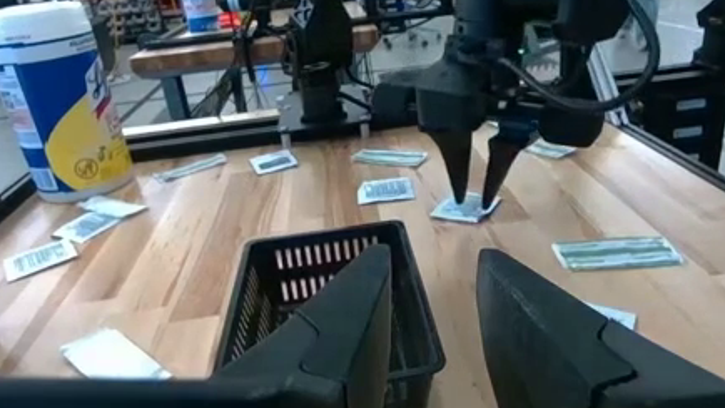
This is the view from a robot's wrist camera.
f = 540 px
> how far r the fingers from the black basket located at (293,263)
~28.9 centimeters
